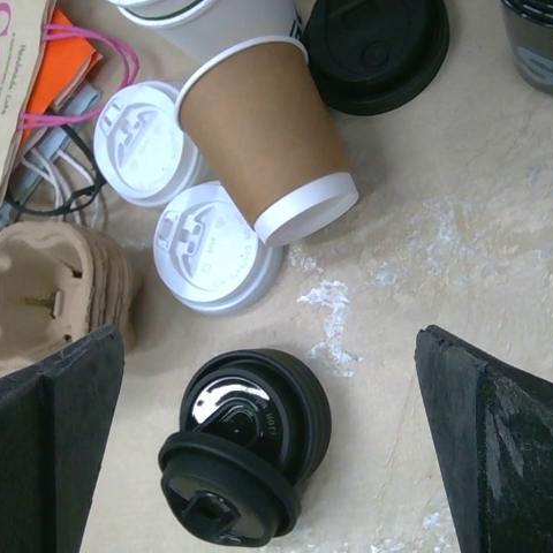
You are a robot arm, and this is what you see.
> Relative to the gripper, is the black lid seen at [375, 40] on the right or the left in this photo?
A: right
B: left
A
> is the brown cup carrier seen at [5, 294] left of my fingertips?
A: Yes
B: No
A
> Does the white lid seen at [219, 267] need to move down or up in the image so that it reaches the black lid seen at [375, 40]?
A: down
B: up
B
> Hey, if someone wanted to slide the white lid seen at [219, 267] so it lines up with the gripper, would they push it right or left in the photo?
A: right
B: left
A
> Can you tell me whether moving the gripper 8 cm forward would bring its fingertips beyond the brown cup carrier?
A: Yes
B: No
B
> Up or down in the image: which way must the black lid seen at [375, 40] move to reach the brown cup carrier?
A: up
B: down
B
